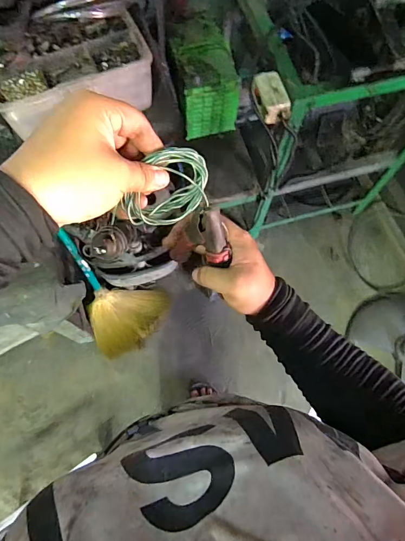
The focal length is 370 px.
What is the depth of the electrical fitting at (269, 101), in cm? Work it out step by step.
Edge pixels: (258, 73), (279, 121)
Actual span: about 12.3 cm
Span in the image = sqrt((279 - 258)^2 + (121 - 73)^2) = 52 px
Distance from the camera = focal length * actual span / span in the image = 370 * 12.3 / 52 = 87.5 cm
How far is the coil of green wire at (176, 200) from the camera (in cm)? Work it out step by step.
Edge pixels: (117, 205), (207, 205)
Actual span: about 7.1 cm
Span in the image = 207 - 117 = 90 px
Distance from the camera = focal length * actual span / span in the image = 370 * 7.1 / 90 = 29.2 cm
